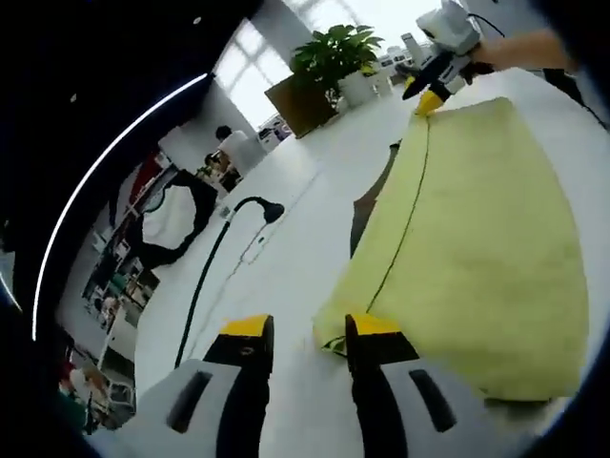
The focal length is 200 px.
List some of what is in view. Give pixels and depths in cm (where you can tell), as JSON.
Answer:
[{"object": "black gooseneck cable", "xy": [271, 212]}, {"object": "brown template", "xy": [367, 205], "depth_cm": 19.8}, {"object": "white table", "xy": [277, 276], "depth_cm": 21.2}, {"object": "yellow garment", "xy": [477, 239], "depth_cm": 10.1}]

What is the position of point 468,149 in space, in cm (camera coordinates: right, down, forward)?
(16.9, -8.4, 15.6)

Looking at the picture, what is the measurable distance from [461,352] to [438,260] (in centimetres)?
6.4

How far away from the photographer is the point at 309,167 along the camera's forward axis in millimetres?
410

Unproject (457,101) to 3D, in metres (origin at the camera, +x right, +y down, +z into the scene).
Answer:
(0.280, -0.241, 0.254)

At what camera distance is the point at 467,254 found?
101 mm

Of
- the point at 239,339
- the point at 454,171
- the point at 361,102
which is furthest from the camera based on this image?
the point at 361,102

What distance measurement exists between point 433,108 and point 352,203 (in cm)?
20.7

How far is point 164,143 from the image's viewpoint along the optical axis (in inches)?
140.28

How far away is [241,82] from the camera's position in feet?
9.228

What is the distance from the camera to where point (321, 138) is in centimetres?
54.7

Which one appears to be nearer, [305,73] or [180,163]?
[305,73]

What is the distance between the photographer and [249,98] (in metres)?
3.074

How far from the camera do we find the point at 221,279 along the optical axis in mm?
290

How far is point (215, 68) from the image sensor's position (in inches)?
105.63

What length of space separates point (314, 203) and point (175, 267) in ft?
1.914

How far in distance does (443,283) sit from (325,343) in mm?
83

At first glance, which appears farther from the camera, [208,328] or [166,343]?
[166,343]
